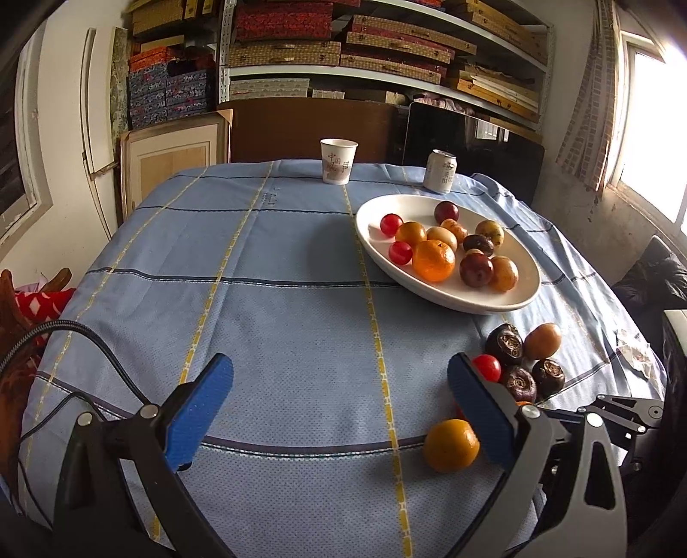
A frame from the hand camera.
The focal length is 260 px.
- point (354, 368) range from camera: 20.1 cm
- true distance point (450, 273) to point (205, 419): 25.2 cm
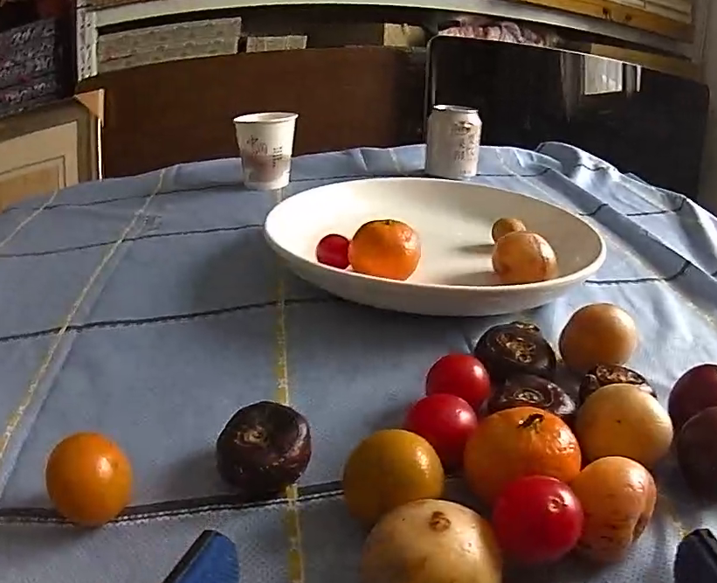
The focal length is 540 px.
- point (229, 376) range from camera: 28.5 cm
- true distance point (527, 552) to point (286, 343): 19.6 cm
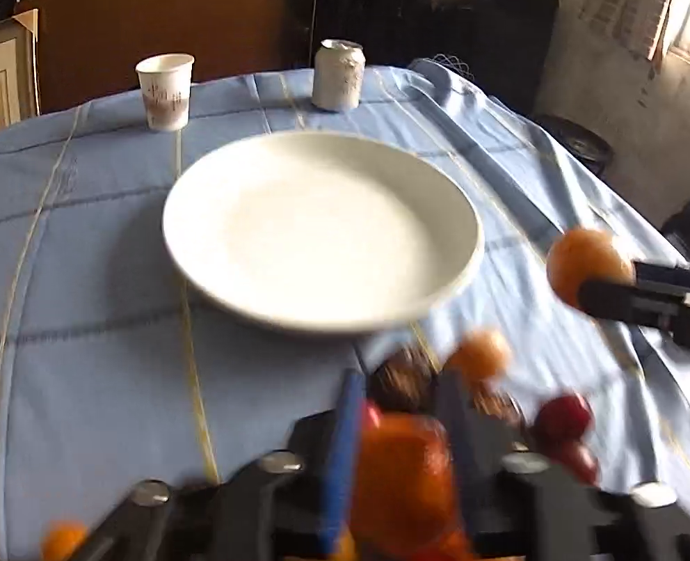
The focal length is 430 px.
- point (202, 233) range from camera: 32.8 cm
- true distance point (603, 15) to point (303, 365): 164.1 cm
